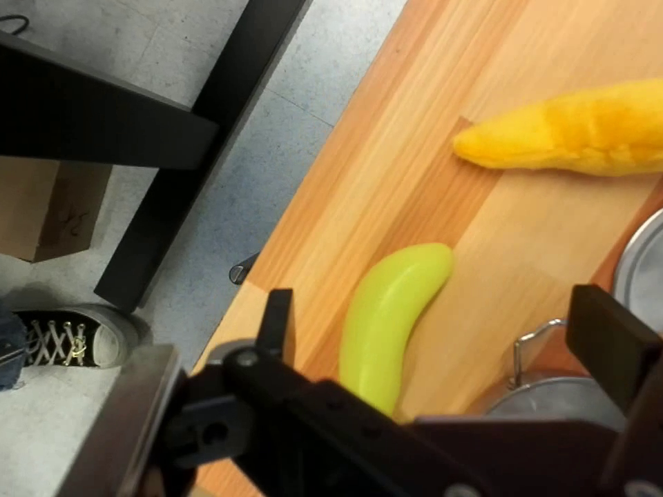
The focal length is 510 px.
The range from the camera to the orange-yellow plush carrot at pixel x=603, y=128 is 18.9 cm.
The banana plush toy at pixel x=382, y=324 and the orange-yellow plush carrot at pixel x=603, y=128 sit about 11.8 cm from each other.
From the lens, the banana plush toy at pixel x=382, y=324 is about 22.1 cm away.
